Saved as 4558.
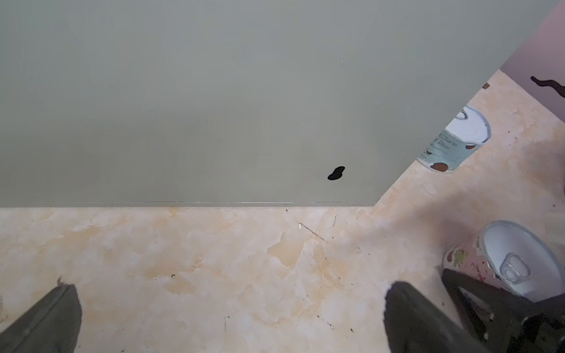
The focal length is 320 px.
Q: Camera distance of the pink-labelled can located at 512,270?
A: approx. 347mm
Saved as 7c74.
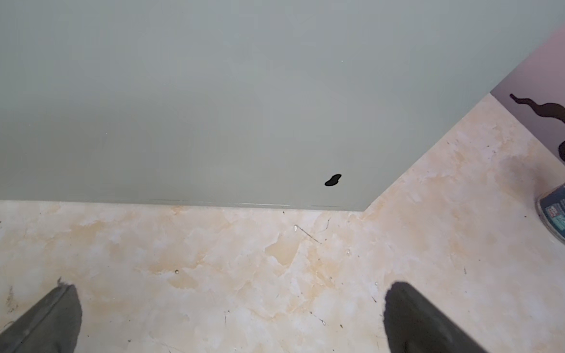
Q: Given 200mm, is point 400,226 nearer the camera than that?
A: no
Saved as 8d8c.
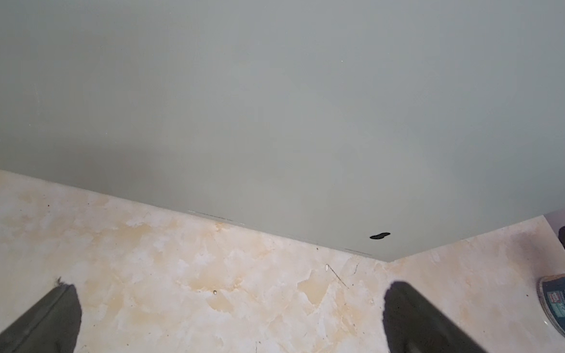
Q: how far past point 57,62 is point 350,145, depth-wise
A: approx. 74mm
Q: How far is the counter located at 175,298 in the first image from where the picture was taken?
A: approx. 305mm
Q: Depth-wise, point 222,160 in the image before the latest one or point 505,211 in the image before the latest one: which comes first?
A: point 222,160 in the image before the latest one
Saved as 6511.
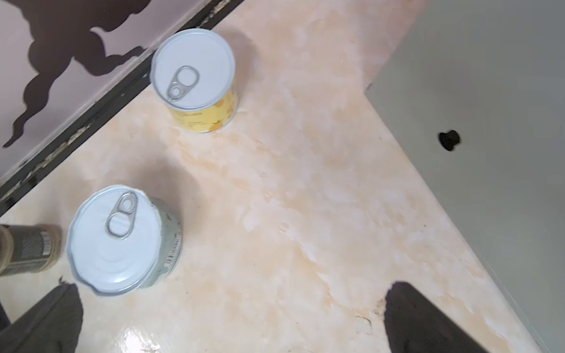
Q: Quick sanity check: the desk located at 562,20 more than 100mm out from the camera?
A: yes
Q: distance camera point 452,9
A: approx. 193mm
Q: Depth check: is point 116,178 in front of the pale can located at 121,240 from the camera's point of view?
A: no
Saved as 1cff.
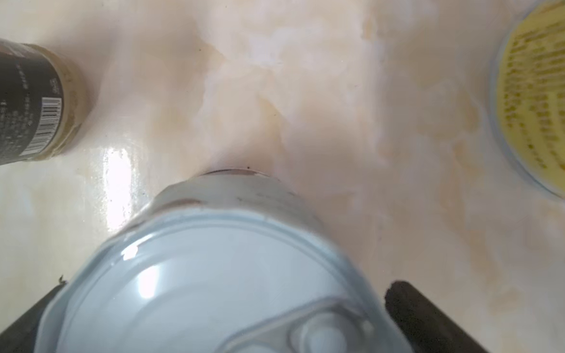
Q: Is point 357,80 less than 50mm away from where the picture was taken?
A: no
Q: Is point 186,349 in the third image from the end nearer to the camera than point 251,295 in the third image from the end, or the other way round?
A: point 186,349 in the third image from the end
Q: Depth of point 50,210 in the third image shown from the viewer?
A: approx. 280mm
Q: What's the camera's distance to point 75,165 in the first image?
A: approx. 256mm
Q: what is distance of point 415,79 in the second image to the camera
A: approx. 255mm
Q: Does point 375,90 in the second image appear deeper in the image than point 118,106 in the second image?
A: yes
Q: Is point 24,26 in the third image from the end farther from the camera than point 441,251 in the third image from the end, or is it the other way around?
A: point 441,251 in the third image from the end
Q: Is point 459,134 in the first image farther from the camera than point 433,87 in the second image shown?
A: yes
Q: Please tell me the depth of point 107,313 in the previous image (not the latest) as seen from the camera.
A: approx. 283mm
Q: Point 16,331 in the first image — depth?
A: approx. 69mm
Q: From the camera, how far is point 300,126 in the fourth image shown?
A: approx. 324mm
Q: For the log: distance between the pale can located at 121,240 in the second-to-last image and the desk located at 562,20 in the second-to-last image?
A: approx. 275mm
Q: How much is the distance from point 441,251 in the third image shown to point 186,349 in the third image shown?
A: approx. 385mm
